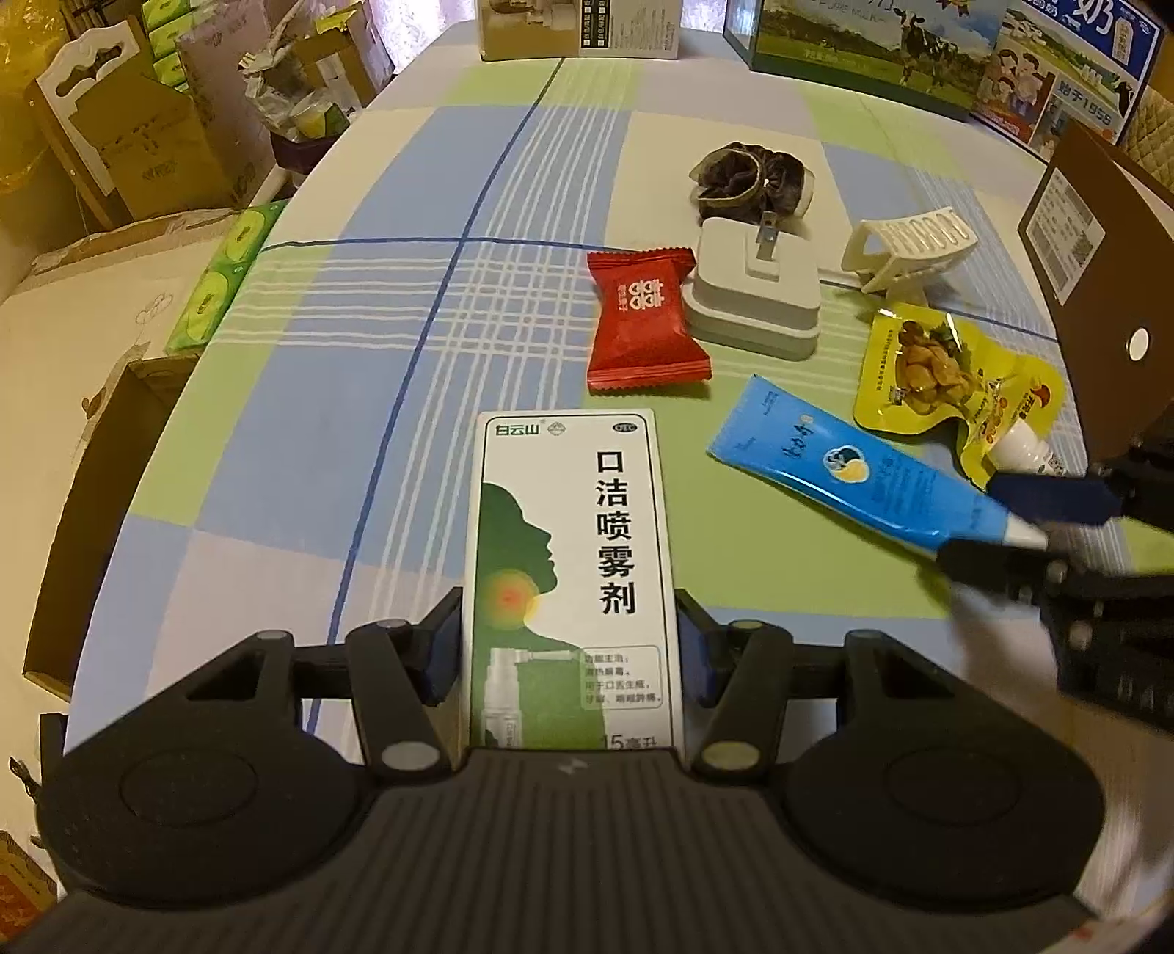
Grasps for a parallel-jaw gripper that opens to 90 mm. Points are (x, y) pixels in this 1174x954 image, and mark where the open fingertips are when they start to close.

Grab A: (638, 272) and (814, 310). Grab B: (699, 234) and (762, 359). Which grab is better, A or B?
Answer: B

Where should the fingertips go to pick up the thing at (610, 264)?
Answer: [[692, 237], [790, 365]]

